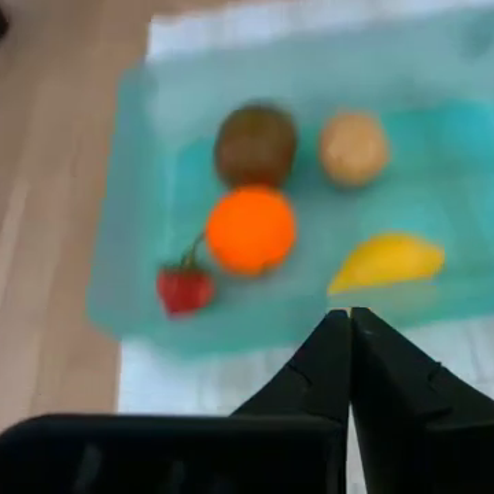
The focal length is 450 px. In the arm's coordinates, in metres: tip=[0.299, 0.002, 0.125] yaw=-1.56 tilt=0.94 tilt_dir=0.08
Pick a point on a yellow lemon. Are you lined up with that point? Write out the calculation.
Yellow lemon: at (394, 258)
Spot straight below the gripper: (357, 436)
Gap right in the image ≈ 0.023 m
Gap up in the image ≈ 0.076 m
Image right, in the arm's axes = (cos(yaw), sin(yaw)) = (cos(-1.56), sin(-1.56)) = (0.011, -1.000)
Image up, in the arm's axes = (-sin(yaw), cos(yaw)) = (1.000, 0.011)
Move = gap right × image right + gap up × image up = 0.023 × (0.011, -1.000) + 0.076 × (1.000, 0.011) = (0.076, -0.022) m
New position = tip + move = (0.299, 0.002) + (0.076, -0.022) = (0.375, -0.020) m
Distance to move = √(0.076² + (-0.022)²) = 0.079 m
Lined up (within 0.02 m)? 0.079 ≥ 0.02, so no
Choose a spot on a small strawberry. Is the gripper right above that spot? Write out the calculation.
Small strawberry: at (184, 283)
Spot straight below the gripper: (357, 436)
Gap right in the image ≈ -0.088 m
Gap up in the image ≈ 0.074 m
Image right, in the arm's axes = (cos(yaw), sin(yaw)) = (cos(-1.56), sin(-1.56)) = (0.011, -1.000)
Image up, in the arm's axes = (-sin(yaw), cos(yaw)) = (1.000, 0.011)
Move = gap right × image right + gap up × image up = -0.088 × (0.011, -1.000) + 0.074 × (1.000, 0.011) = (0.073, 0.089) m
New position = tip + move = (0.299, 0.002) + (0.073, 0.089) = (0.372, 0.091) m
Distance to move = √(0.073² + 0.089²) = 0.115 m
Lined up (within 0.02 m)? 0.115 ≥ 0.02, so no
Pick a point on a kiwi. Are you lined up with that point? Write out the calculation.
Kiwi: at (257, 142)
Spot straight below the gripper: (357, 436)
Gap right in the image ≈ -0.049 m
Gap up in the image ≈ 0.158 m
Image right, in the arm's axes = (cos(yaw), sin(yaw)) = (cos(-1.56), sin(-1.56)) = (0.011, -1.000)
Image up, in the arm's axes = (-sin(yaw), cos(yaw)) = (1.000, 0.011)
Move = gap right × image right + gap up × image up = -0.049 × (0.011, -1.000) + 0.158 × (1.000, 0.011) = (0.157, 0.051) m
New position = tip + move = (0.299, 0.002) + (0.157, 0.051) = (0.456, 0.053) m
Distance to move = √(0.157² + 0.051²) = 0.165 m
Lined up (within 0.02 m)? 0.165 ≥ 0.02, so no
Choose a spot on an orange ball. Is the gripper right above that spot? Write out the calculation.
Orange ball: at (251, 221)
Spot straight below the gripper: (357, 436)
Gap right in the image ≈ -0.051 m
Gap up in the image ≈ 0.106 m
Image right, in the arm's axes = (cos(yaw), sin(yaw)) = (cos(-1.56), sin(-1.56)) = (0.011, -1.000)
Image up, in the arm's axes = (-sin(yaw), cos(yaw)) = (1.000, 0.011)
Move = gap right × image right + gap up × image up = -0.051 × (0.011, -1.000) + 0.106 × (1.000, 0.011) = (0.105, 0.052) m
New position = tip + move = (0.299, 0.002) + (0.105, 0.052) = (0.404, 0.054) m
Distance to move = √(0.105² + 0.052²) = 0.117 m
Lined up (within 0.02 m)? 0.117 ≥ 0.02, so no
